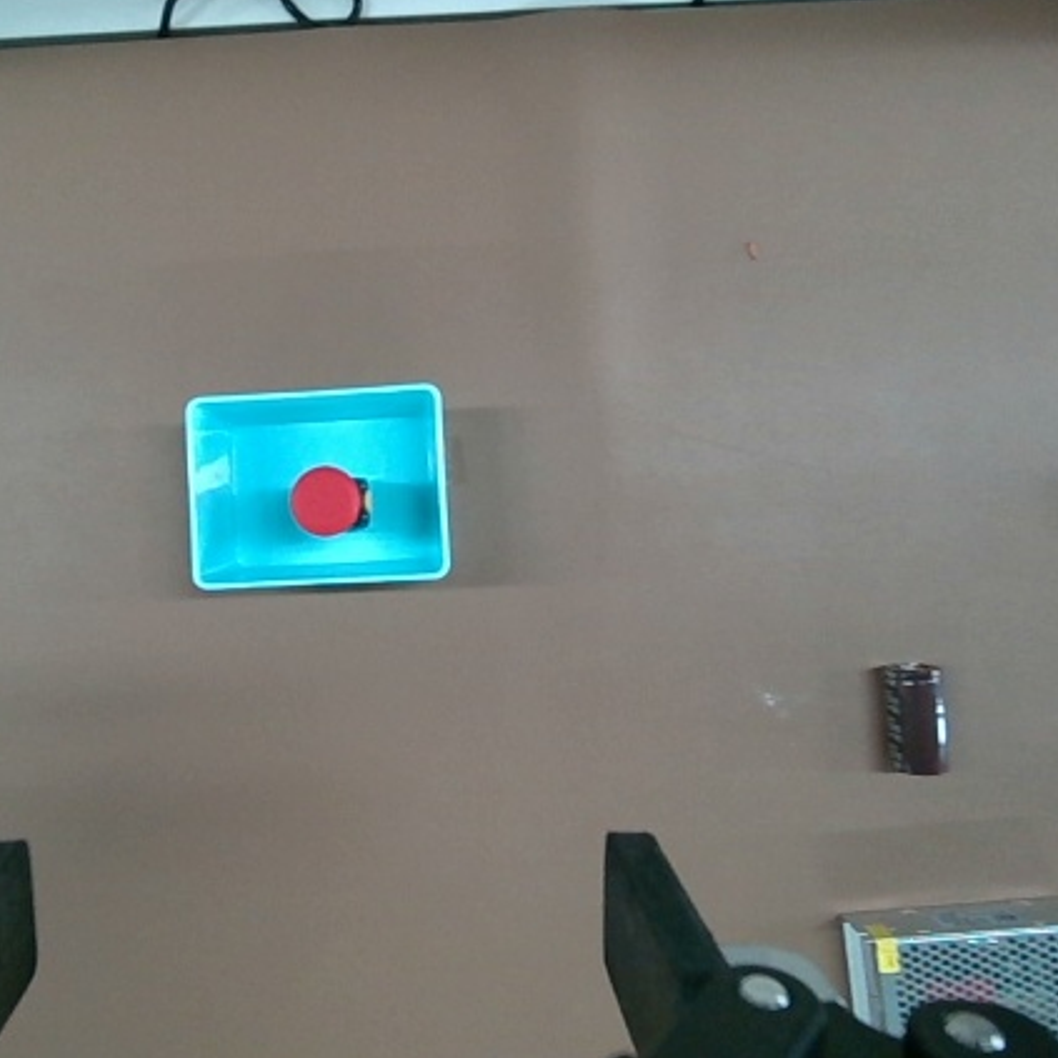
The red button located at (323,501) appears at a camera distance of 0.528 m.
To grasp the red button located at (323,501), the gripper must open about 0.039 m.
